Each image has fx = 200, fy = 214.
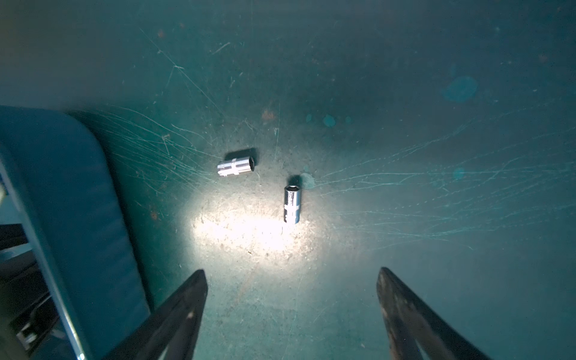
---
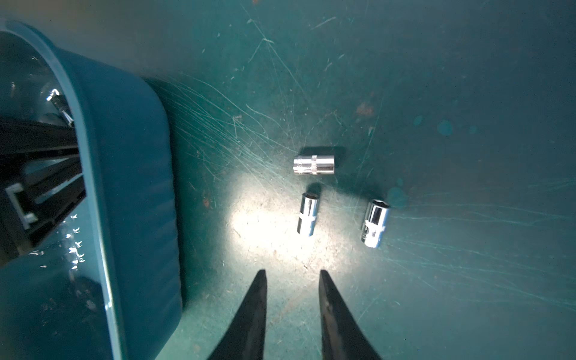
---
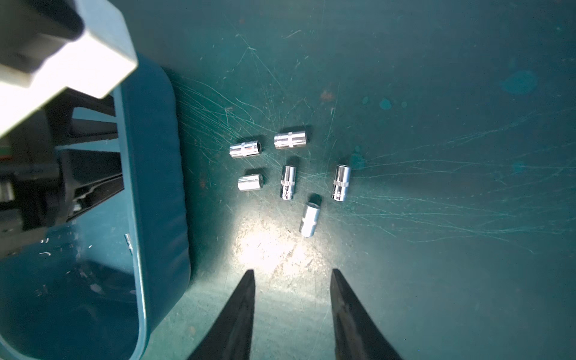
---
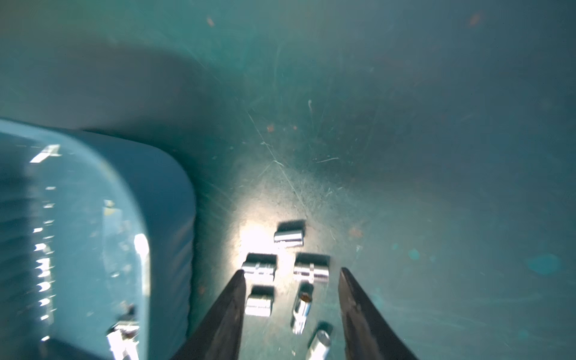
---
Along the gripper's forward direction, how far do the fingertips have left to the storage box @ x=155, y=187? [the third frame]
6.6 cm.
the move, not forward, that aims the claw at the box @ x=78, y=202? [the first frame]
Left: 14.7 cm, then up: 0.8 cm.
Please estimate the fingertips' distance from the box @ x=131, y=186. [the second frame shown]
10.6 cm.
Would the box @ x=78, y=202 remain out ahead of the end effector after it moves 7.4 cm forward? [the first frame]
No.
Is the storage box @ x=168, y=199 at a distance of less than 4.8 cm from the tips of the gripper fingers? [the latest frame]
No.
